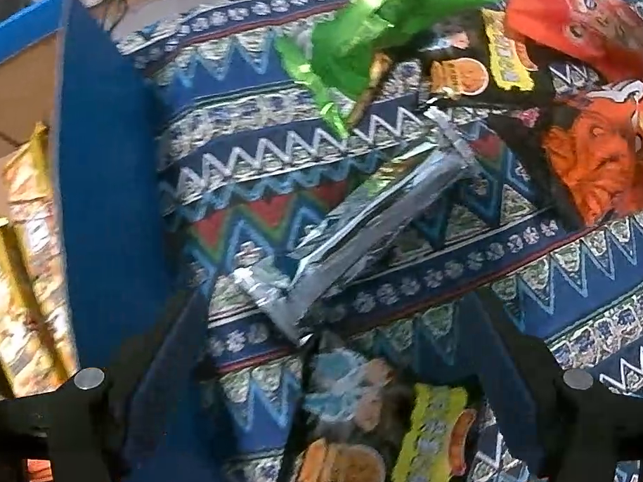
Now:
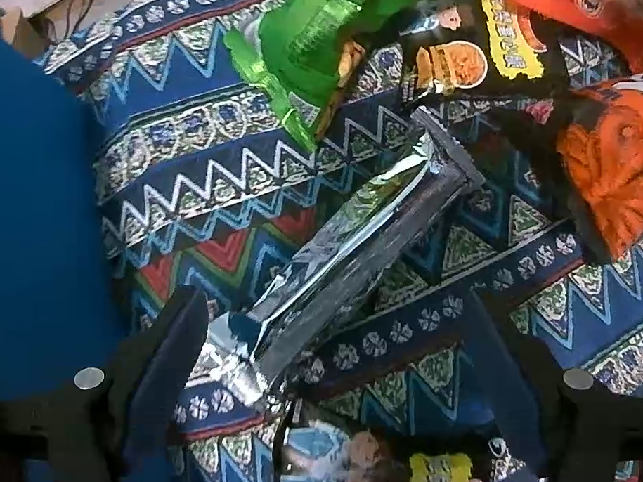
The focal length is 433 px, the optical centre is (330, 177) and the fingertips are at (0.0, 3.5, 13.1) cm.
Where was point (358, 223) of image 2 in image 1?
[379, 194]
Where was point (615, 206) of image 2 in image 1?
[587, 187]
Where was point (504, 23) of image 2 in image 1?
[504, 46]
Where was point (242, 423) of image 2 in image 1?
[274, 352]
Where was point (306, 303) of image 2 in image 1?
[334, 252]
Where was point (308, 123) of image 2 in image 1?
[343, 113]
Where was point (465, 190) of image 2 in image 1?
[465, 174]
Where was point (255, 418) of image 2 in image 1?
[285, 348]
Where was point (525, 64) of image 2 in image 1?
[519, 79]
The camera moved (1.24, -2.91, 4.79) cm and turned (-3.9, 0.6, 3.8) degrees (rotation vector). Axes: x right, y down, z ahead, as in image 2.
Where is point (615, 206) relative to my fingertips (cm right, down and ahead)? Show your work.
Same point in image 1: (587, 187)
Lens distortion: too large to triangulate
Estimated depth ≈ 14.6 cm
Right of the camera ≈ 11.4 cm
Down from the camera ≈ 1.2 cm
From the fingertips = (right, down, depth) - fingertips = (11.4, 1.2, 14.6) - (0.0, 3.5, 13.1) = (11.4, -2.3, 1.5) cm
Between the fingers? no
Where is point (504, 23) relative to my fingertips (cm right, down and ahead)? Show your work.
Same point in image 1: (504, 46)
Lens distortion: significant, but it mostly cancels in the depth
With the camera's turn undone = (504, 46) rotated by (3.9, -0.6, -3.8) degrees = (493, 2)
Shift in y = 2 - 23 = -21 px
Pixels from centre = 2 - 177 = -175 px
Depth = (focal length × move down - pixels from centre × move ahead) / shift = (433 × (-2.91) - (-175) × 4.79) / (-21) = (-1260.03 - (-838.25)) / (-21) = -421.78 / (-21) = 20.1 cm
Right of the camera ≈ 9.0 cm
Down from the camera ≈ -8.0 cm
From the fingertips = (right, down, depth) - fingertips = (9.0, -8.0, 20.1) - (0.0, 3.5, 13.1) = (9.0, -11.5, 7.0) cm
Between the fingers? no
